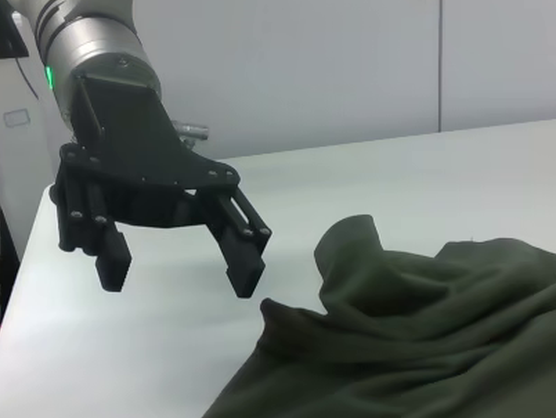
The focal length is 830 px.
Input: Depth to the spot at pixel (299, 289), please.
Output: 56.2 cm.
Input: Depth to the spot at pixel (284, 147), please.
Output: 84.8 cm.
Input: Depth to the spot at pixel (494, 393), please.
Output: 43.3 cm.
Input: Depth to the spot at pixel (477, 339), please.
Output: 47.2 cm.
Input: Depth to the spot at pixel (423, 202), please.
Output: 68.6 cm.
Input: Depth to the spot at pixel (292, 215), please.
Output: 68.3 cm.
